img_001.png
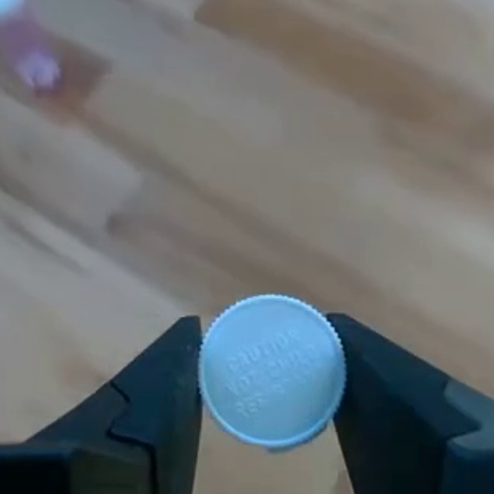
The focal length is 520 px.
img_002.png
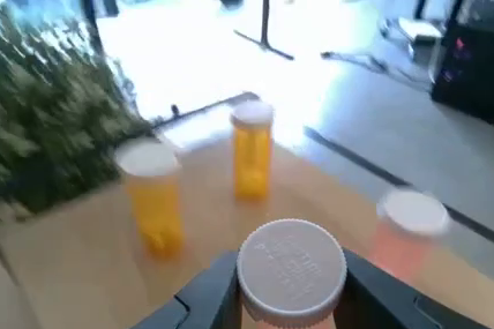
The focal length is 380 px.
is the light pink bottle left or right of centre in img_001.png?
Left

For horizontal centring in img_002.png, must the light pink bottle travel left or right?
Left

